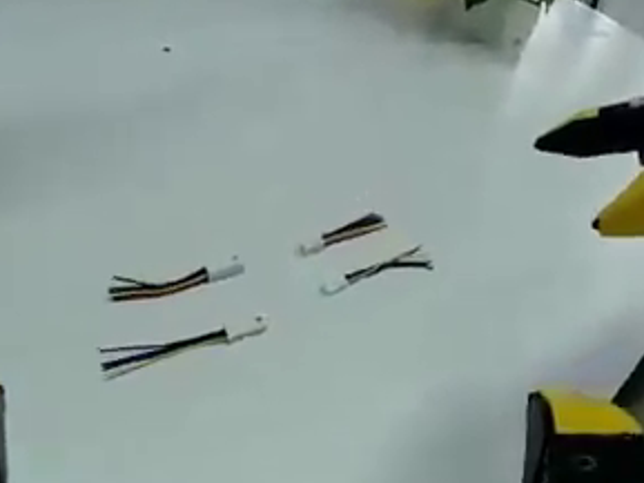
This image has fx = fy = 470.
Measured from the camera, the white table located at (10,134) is 36.5 centimeters away.
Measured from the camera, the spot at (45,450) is 20.1 centimeters away.
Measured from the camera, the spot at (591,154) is 22.9 centimeters away.
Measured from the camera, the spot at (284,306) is 30.6 centimeters away.
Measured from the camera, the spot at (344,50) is 62.3 centimeters away.
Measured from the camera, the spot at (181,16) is 62.4 centimeters away.
